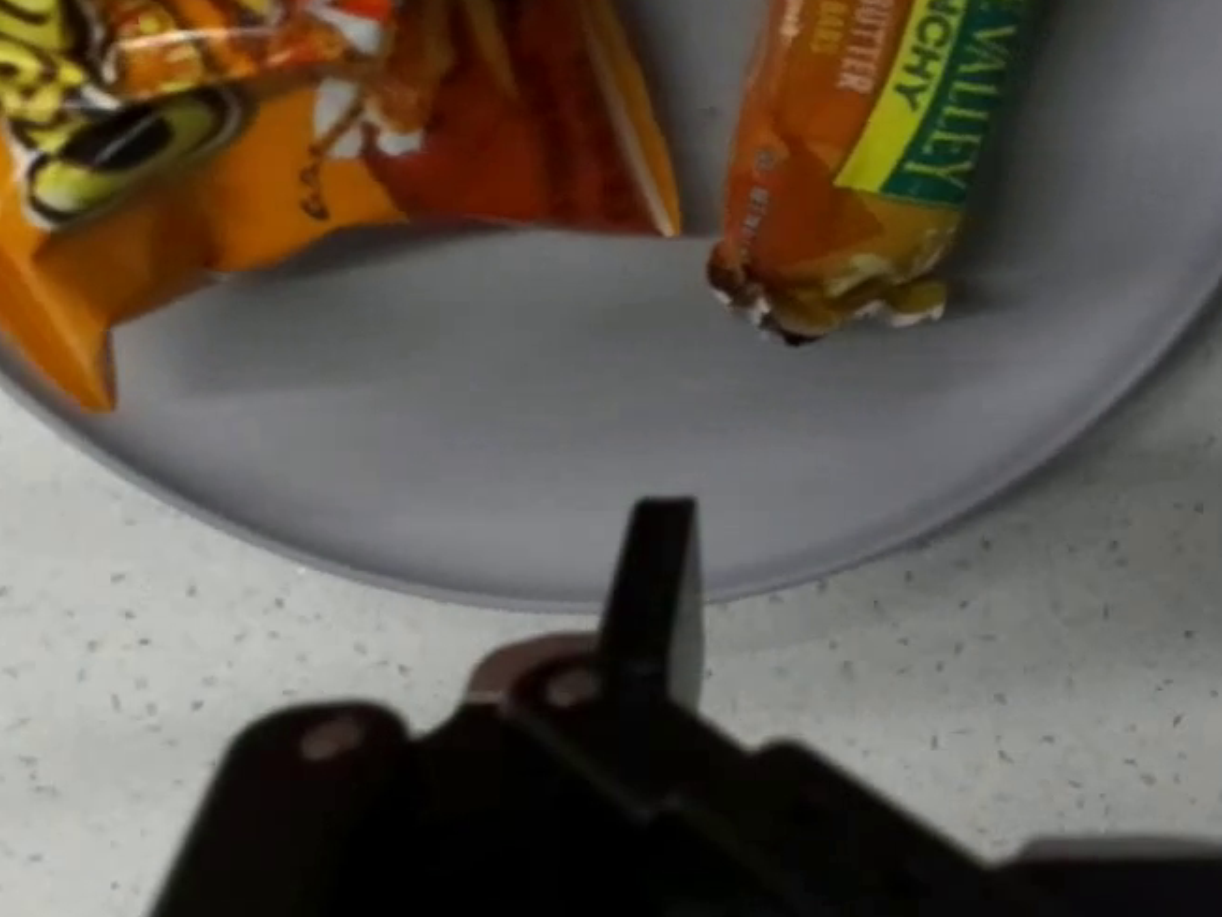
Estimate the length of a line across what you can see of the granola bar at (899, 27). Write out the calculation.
Physical size ≈ 4.1 cm
Opposite edges: (769, 0), (1020, 53)
Size in pixels = √((1020 − 769)² + (53 − 0)²) = 257 px
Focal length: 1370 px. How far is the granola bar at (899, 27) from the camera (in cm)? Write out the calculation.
Distance from the camera = focal length × physical size / size in pixels = 1370 × 4.1 / 257 = 21.9 cm
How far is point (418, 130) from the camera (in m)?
0.21
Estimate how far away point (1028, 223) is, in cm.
25.3
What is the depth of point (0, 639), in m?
0.29
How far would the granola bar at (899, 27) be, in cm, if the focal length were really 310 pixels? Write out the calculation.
Distance from the camera = focal length × physical size / size in pixels = 310 × 4.1 / 257 = 4.9 cm
